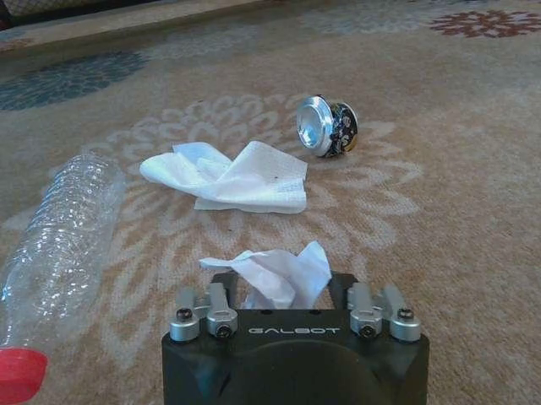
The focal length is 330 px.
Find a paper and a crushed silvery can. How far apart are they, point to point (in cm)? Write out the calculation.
Paper: at (262, 181), depth ≈ 33.1 cm
Crushed silvery can: at (327, 130), depth ≈ 34.3 cm
Gap across the image ≈ 8.7 cm
Depth gap = 34.3 − 33.1 = 1.2 cm
Straight-line distance = √(gap across the image² + depth gap²) = √(8.7² + 1.2²) = 8.8 cm
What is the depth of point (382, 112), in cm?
44.3
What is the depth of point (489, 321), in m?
0.210
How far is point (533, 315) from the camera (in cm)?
20.9
